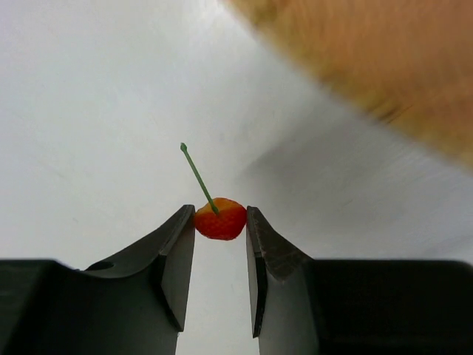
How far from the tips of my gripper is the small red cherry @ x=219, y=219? 0.5in
